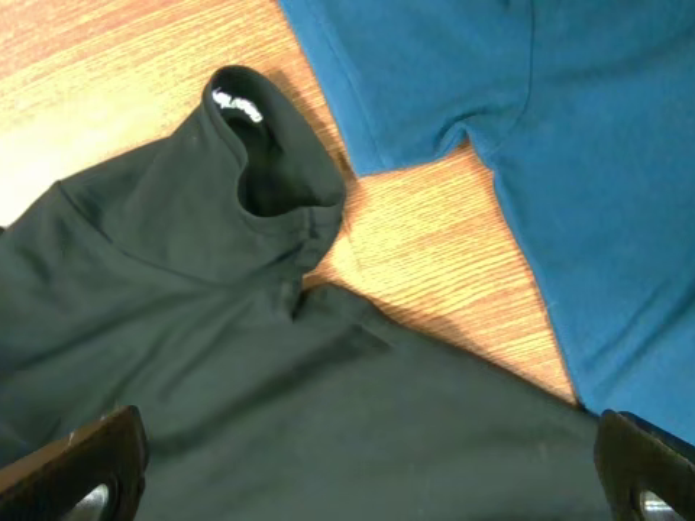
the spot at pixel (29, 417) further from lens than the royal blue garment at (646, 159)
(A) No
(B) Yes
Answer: (B) Yes
